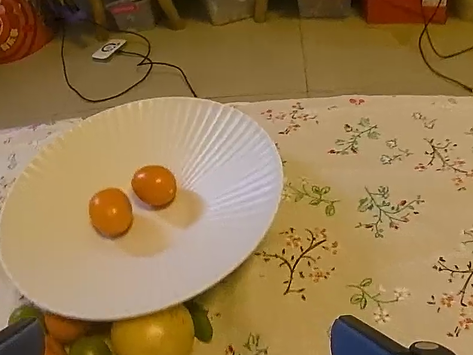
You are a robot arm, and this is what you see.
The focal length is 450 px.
Which way does the green fruit seen at 89,354 travel if it's shoved inward, toward the photo's middle, left or right?
Answer:
right
If you guide a person sharing the camera's view toward the green fruit seen at 89,354 by clock directions, with 12 straight ahead, is it closer to 9 o'clock or 3 o'clock?
Answer:
9 o'clock
Would the large yellow fruit seen at 153,343 mostly fit inside a crop of the image's left half?
Answer:
yes
Is it a mistake to think the large yellow fruit seen at 153,343 is larger in real life than the white plate seen at 176,252?
Answer:
yes
